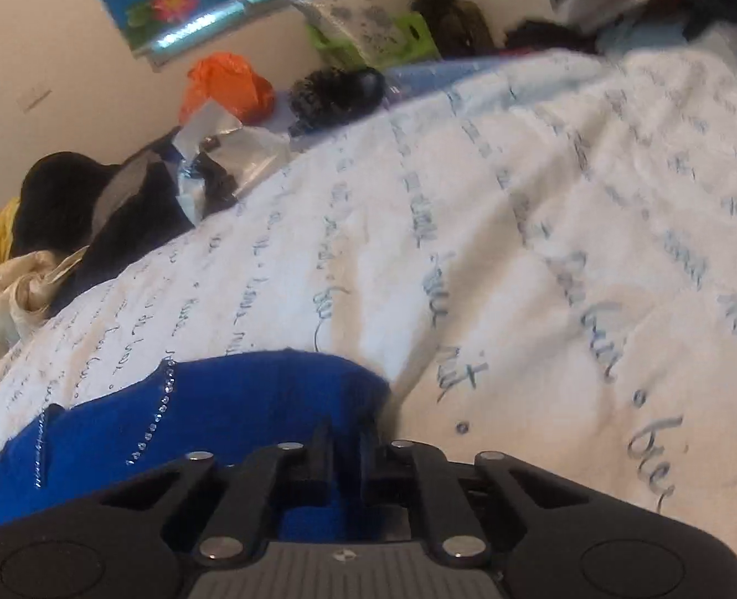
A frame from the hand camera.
**Question:** Tell me the distance between the surface at [315, 293] and the sweater @ [215, 417].
**Answer:** 97 mm

**Question:** Tell me the distance between the surface at [642, 351] and the surface at [512, 517].
**Answer:** 115 mm

**Question:** Tell me the distance between the surface at [81, 452] and the surface at [176, 84].
**Answer:** 1990 mm

**Question:** Tell me the distance between the surface at [204, 545] and the surface at [45, 91].
**Answer:** 2227 mm

**Question:** Range to the sweater @ [215, 417]?
**Answer:** 203 mm

**Question:** Looking at this photo, what's the depth of the surface at [315, 293]?
**Answer:** 256 mm

**Question:** i need the depth for the surface at [176, 84]
**Answer:** 1667 mm

